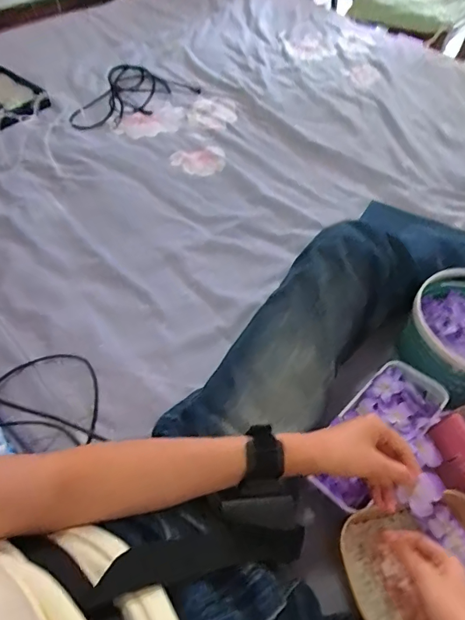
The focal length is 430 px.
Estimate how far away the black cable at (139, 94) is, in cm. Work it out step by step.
Endpoints: (75, 129), (193, 85)
Actual size ≈ 30.7 cm
Size in pixels = √((193 - 75)² + (129 - 85)²) = 126 px
Distance from the camera = focal length · actual size / size in pixels = 430 · 30.7 / 126 = 104.8 cm
